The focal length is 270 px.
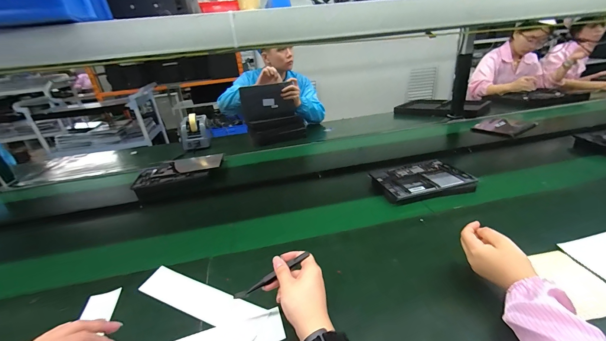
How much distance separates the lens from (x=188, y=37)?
0.47m

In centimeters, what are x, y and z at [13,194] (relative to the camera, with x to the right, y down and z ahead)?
(-107.1, 8.9, 99.9)

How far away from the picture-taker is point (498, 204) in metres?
0.69

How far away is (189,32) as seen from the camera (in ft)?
1.49

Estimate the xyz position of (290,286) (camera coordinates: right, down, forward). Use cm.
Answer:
(-1.7, 16.6, 38.5)

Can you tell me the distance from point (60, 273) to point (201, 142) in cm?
76.0

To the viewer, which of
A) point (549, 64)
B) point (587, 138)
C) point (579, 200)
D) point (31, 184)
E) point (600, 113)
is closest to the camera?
point (579, 200)

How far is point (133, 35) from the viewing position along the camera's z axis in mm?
462

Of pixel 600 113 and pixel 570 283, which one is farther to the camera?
pixel 600 113

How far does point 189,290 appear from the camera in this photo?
20.10 inches

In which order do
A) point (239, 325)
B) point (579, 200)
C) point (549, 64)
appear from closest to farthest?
point (239, 325)
point (579, 200)
point (549, 64)

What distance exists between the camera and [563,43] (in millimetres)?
1654

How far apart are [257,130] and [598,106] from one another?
1628 millimetres

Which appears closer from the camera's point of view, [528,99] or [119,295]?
[119,295]

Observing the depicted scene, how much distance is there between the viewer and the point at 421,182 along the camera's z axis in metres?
0.76

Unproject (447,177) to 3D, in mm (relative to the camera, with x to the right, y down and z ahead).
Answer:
(416, 21, 777)

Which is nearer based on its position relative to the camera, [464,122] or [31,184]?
[31,184]

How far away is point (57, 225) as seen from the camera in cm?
78.0

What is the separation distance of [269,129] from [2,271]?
0.94 m

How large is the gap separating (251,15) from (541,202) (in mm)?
792

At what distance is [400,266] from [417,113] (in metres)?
1.19

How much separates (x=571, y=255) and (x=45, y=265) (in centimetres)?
109.9

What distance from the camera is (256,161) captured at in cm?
112.7
